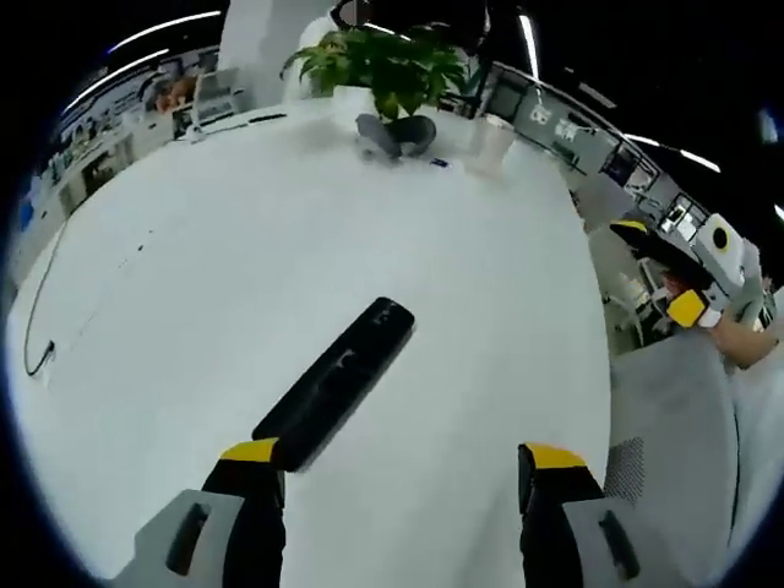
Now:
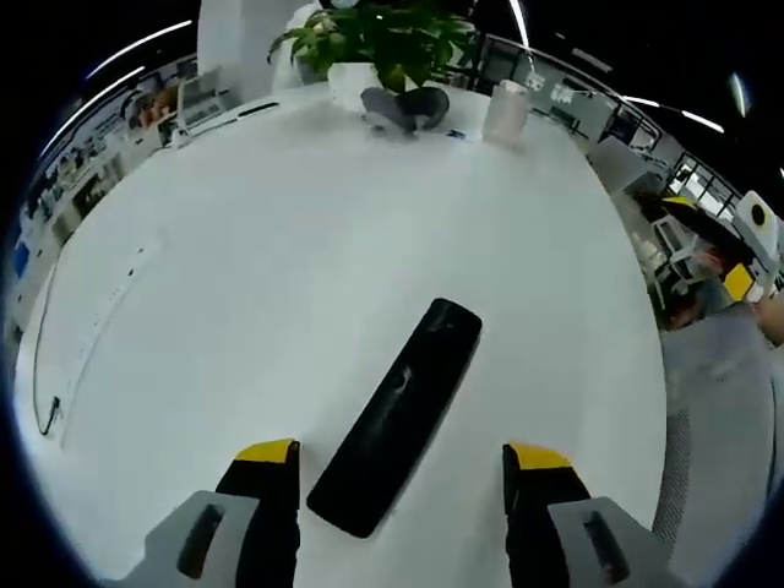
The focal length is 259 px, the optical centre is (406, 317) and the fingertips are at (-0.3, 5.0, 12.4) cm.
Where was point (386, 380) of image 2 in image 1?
[326, 355]
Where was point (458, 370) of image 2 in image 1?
[390, 355]
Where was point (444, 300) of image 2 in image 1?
[386, 299]
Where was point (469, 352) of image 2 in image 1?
[402, 343]
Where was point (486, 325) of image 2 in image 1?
[425, 326]
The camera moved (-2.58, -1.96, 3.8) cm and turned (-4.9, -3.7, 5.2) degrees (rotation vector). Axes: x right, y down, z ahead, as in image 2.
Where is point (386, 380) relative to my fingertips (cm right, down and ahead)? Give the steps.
Same point in image 1: (326, 355)
Lens distortion: small
Corrected for the turn = (326, 355) rotated by (4.9, 3.7, -5.2) degrees = (347, 338)
Parallax in y = 338 - 380 = -42 px
Pixels from centre = 338 - 317 = 21 px
Depth = (focal length · move down - pixels from centre · move ahead) / parallax = (259 · (-1.96) - 21 · 3.8) / (-42) = (-507.64 - 79.8) / (-42) = -587.44 / (-42) = 14.0 cm
Right of the camera = (x - centre x) · depth / focal length = (386 - 406) · 14.0 / 259 = -1.1 cm
Down from the camera = (y - centre y) · depth / focal length = (380 - 317) · 14.0 / 259 = 3.4 cm
From the fingertips = (right, down, depth) - fingertips = (-1.1, 3.4, 14.0) - (-0.3, 5.0, 12.4) = (-0.8, -1.6, 1.6) cm
Between the fingers? no
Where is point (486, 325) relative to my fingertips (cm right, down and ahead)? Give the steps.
Same point in image 1: (425, 326)
Lens distortion: small
Corrected for the turn = (425, 326) rotated by (4.9, 3.7, -5.2) degrees = (442, 301)
Parallax in x = 442 - 486 = -44 px
Pixels from centre = 442 - 406 = 36 px
Depth = (focal length · move right - pixels from centre · move ahead) / parallax = (259 · (-2.58) - 36 · 3.8) / (-44) = (-668.22 - 136.8) / (-44) = -805.02 / (-44) = 18.3 cm
Right of the camera ≈ 5.9 cm
Down from the camera ≈ 0.6 cm
From the fingertips = (right, down, depth) - fingertips = (5.9, 0.6, 18.3) - (-0.3, 5.0, 12.4) = (6.2, -4.4, 5.9) cm
Between the fingers? no
